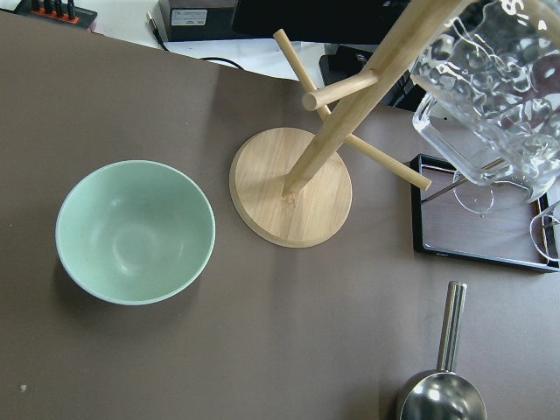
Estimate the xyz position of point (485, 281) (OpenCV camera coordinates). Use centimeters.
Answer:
(26.0, 9.3, 51.5)

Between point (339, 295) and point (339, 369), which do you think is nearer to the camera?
point (339, 369)

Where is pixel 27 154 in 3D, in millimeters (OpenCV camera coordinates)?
(-257, -55, 409)

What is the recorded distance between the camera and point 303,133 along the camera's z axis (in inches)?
19.64

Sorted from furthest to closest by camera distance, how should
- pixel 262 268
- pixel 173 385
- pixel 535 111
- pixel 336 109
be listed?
pixel 262 268 > pixel 173 385 > pixel 336 109 > pixel 535 111

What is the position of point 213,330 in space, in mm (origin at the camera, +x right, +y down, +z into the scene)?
(-67, 121, 403)

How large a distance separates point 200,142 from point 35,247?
0.199 m

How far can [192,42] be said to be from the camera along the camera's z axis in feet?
2.076

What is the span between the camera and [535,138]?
0.217 meters

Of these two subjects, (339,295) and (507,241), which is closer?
(339,295)

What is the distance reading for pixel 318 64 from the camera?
2.279ft

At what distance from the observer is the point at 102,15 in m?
0.598

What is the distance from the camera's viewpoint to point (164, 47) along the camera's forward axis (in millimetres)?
611

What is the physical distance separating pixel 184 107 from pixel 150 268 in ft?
0.644

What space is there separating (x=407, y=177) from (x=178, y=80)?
0.991 ft

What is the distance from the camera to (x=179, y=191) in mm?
394

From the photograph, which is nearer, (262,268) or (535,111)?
(535,111)

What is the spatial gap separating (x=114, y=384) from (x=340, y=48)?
0.577 metres

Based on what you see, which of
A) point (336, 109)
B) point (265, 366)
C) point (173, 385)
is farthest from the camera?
point (265, 366)

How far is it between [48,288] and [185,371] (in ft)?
0.487

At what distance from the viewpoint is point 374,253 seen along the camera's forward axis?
0.484 metres

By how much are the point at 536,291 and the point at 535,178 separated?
0.387 metres

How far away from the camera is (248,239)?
0.445 m
